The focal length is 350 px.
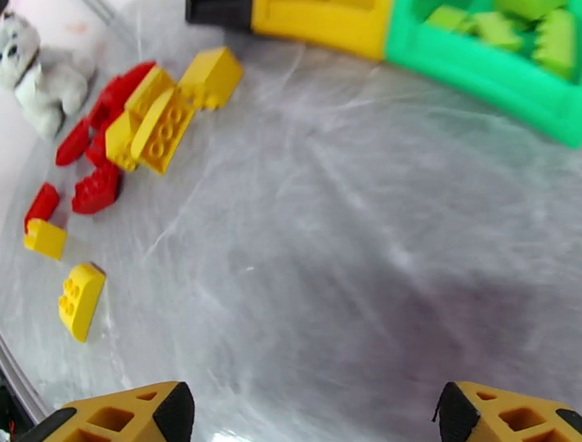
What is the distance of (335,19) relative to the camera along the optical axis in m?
0.189

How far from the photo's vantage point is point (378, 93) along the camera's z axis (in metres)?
0.205

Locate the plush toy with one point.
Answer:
(26,60)

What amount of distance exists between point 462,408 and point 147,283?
0.213m

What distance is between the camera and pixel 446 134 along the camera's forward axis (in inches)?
6.91

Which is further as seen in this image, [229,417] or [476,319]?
[229,417]

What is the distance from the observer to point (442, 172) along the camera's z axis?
0.169 metres

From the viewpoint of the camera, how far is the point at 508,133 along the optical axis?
160 mm

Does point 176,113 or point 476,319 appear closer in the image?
point 476,319

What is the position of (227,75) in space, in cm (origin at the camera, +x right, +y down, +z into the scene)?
(-5.1, -11.5, 25.2)

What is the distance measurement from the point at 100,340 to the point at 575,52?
0.383m

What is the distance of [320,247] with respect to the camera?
18.3 centimetres

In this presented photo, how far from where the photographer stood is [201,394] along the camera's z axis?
178 millimetres

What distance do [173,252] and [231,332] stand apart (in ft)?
0.243

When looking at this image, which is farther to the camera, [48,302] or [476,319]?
[48,302]

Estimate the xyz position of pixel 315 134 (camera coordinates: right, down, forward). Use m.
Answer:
(0.015, -0.054, 0.212)

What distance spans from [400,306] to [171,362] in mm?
143

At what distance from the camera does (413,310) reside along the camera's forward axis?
0.151 meters
